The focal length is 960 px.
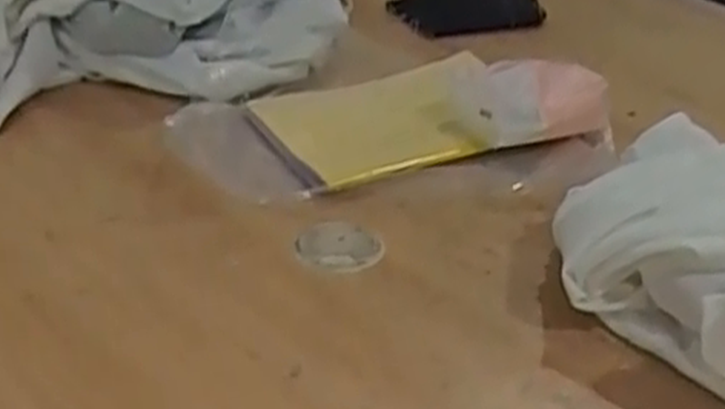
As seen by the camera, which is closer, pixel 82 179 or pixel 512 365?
pixel 512 365

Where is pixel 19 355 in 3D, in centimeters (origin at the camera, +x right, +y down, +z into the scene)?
(-21.2, 9.4, 61.3)

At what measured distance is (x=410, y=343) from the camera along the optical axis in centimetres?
61.8

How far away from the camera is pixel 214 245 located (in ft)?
2.38

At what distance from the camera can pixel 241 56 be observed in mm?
909

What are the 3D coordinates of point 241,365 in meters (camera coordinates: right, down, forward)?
(-0.077, 0.103, 0.623)

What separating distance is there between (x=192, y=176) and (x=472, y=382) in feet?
0.98

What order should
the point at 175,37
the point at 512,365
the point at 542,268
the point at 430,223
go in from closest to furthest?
1. the point at 512,365
2. the point at 542,268
3. the point at 430,223
4. the point at 175,37

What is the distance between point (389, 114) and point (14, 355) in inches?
17.98

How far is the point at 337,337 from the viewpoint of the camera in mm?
631

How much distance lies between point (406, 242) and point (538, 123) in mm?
161

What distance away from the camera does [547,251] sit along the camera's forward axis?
0.70m

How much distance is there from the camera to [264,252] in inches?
28.11

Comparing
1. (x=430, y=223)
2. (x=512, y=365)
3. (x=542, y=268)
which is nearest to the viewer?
(x=512, y=365)

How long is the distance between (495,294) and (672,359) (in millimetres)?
129

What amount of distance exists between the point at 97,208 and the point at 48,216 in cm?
3.7

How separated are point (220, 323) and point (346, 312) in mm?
86

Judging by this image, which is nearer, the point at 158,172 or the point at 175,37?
the point at 158,172

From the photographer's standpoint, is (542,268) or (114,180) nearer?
(542,268)

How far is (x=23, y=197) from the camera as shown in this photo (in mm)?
759

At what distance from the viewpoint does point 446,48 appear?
100.5 centimetres

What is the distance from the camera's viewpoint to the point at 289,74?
3.001 feet

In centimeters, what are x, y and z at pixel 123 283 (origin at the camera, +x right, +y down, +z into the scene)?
(-16.7, 5.6, 69.1)
